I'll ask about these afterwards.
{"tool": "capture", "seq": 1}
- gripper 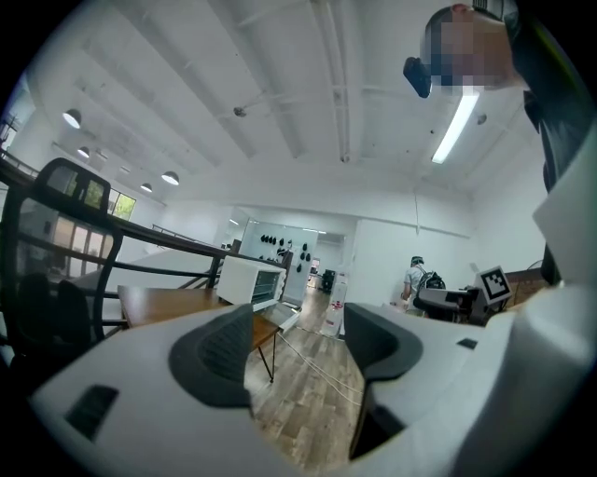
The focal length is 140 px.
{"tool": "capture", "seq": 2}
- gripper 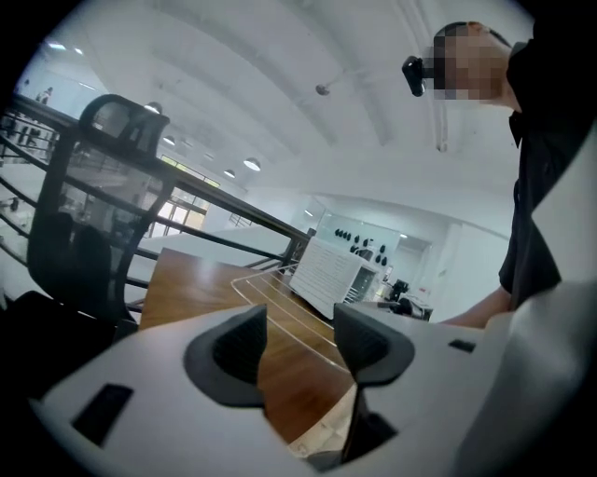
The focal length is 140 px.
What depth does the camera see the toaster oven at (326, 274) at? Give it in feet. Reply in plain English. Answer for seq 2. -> The toaster oven at (326, 274) sits 1.7ft from the camera.
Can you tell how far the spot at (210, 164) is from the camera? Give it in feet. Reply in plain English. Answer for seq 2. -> Seen from the camera, the spot at (210, 164) lies at a depth of 16.4ft.
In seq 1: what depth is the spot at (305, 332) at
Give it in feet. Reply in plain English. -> The spot at (305, 332) has a depth from the camera of 6.6ft.
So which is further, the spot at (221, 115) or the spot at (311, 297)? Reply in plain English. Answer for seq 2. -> Given the spot at (221, 115) and the spot at (311, 297), the farther one from the lens is the spot at (221, 115).
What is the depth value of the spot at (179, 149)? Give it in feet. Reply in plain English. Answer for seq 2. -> The image puts the spot at (179, 149) at a depth of 13.3ft.
